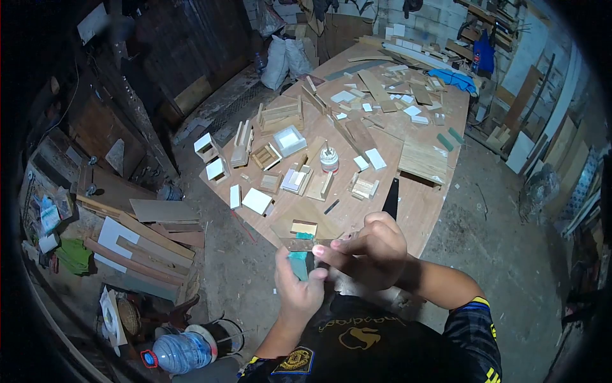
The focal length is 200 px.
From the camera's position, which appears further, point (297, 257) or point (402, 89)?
point (402, 89)

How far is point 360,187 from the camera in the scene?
2.829 feet

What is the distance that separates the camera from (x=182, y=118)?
8.816 feet

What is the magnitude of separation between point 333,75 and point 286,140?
72.8 cm

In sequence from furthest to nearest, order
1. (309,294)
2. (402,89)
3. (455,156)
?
(402,89) → (455,156) → (309,294)

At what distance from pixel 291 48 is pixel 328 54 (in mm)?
692

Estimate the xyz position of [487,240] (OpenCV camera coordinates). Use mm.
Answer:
(1681, 410, 1345)

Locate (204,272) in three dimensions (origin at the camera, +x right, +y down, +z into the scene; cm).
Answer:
(-102.5, 67.9, 148.4)

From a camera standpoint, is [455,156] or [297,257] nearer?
[297,257]

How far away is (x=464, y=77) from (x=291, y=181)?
165.1 centimetres

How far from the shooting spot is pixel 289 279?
23.7 centimetres

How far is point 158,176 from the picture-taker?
7.806 ft

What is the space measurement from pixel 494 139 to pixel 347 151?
2288 millimetres

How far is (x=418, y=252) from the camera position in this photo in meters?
0.704

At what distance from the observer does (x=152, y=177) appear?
7.677 ft

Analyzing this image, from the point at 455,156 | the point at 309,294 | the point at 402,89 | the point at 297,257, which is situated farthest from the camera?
the point at 402,89

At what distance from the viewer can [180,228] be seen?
149.3 centimetres

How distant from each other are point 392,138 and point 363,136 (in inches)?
6.51

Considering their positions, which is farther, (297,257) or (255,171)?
(255,171)

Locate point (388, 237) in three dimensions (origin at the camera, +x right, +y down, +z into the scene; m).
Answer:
(0.078, 0.043, 0.203)

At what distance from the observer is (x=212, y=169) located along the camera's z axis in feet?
3.076

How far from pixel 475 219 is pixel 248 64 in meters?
5.020

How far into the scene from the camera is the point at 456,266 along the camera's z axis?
4.299ft
